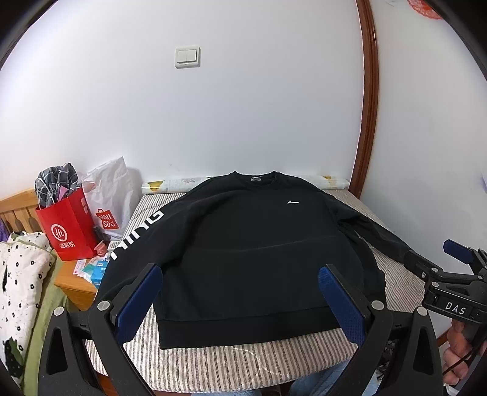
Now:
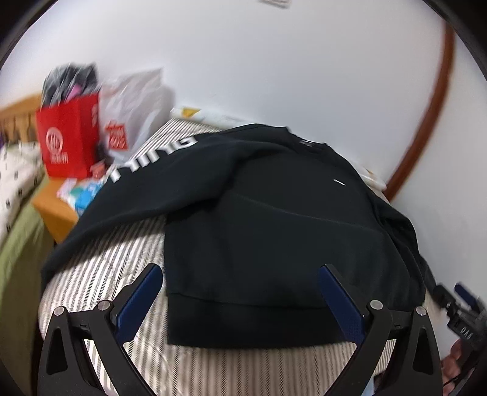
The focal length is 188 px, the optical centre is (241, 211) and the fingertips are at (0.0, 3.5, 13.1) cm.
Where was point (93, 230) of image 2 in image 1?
[109, 294]
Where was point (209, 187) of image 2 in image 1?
[172, 252]
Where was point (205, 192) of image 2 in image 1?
[170, 256]
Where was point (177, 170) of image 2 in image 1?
[152, 242]
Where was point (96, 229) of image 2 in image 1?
[111, 294]
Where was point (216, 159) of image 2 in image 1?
[177, 226]
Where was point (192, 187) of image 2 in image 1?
[163, 254]
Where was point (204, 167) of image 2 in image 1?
[169, 235]
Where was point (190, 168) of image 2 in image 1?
[160, 239]
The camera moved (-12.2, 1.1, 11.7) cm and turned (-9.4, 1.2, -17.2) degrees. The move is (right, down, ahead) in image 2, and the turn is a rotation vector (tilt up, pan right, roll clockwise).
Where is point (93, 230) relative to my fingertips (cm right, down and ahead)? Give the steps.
In image 1: (109, 294)
Lens distortion: too large to triangulate
Estimated depth ≈ 17.8 cm
Right of the camera ≈ -18.2 cm
Down from the camera ≈ 2.3 cm
From the fingertips = (right, down, depth) − fingertips = (-18.2, 2.3, 17.8) − (0.0, 3.5, 13.1) = (-18.2, -1.2, 4.7) cm
Between the fingers? no
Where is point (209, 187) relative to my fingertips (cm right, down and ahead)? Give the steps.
In image 1: (172, 252)
Lens distortion: too large to triangulate
Estimated depth ≈ 30.0 cm
Right of the camera = (x − centre x) × depth ÷ focal length = (209 − 241) × 30.0 ÷ 188 = -5.1 cm
Down from the camera = (y − centre y) × depth ÷ focal length = (187 − 211) × 30.0 ÷ 188 = -3.8 cm
From the fingertips = (right, down, depth) − fingertips = (-5.1, -3.8, 30.0) − (0.0, 3.5, 13.1) = (-5.1, -7.3, 16.9) cm
Between the fingers? no
